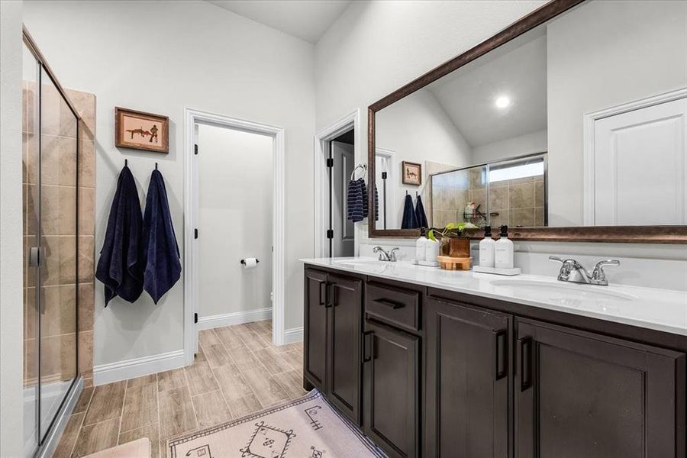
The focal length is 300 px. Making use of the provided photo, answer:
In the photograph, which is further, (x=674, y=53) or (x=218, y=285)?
(x=218, y=285)

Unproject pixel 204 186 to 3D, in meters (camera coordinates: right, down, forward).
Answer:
(-1.56, -0.48, 3.38)

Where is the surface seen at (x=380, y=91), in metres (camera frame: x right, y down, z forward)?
(0.28, -1.06, 2.31)

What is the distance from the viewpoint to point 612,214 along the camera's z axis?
3.70 ft

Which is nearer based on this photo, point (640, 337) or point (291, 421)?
point (640, 337)

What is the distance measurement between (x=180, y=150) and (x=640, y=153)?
2.82 m

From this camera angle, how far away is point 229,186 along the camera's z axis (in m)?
3.54

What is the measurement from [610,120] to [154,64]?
2.97m

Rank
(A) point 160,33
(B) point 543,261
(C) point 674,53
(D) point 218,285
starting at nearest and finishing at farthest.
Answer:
(C) point 674,53, (B) point 543,261, (A) point 160,33, (D) point 218,285

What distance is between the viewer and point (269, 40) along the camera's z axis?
294 centimetres

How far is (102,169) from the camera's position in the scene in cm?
221

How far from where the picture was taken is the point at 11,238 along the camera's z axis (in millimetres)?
814

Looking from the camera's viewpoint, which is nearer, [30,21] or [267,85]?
[30,21]

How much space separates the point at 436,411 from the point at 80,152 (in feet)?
8.93

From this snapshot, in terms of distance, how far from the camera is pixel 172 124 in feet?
8.14

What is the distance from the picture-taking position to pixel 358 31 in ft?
8.36

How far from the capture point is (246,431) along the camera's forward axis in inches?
65.8

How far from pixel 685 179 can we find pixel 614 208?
20 cm

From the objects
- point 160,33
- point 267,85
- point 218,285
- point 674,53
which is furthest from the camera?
point 218,285

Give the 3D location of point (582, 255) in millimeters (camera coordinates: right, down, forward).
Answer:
(963, 106, 1213)

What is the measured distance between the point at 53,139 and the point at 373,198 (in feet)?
6.50

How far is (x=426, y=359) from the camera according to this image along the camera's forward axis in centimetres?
118

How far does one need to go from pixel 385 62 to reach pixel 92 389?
10.4 ft
